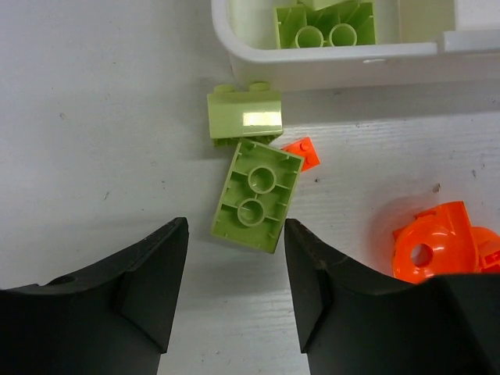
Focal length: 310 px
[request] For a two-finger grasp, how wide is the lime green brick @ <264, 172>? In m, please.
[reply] About 0.032 m.
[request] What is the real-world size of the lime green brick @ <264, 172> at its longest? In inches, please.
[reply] About 1.8 in.
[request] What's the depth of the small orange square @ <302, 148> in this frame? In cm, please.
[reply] About 16.2 cm.
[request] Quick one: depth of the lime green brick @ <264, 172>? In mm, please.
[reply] About 144 mm.
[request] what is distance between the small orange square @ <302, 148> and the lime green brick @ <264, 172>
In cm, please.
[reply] About 3.1 cm.
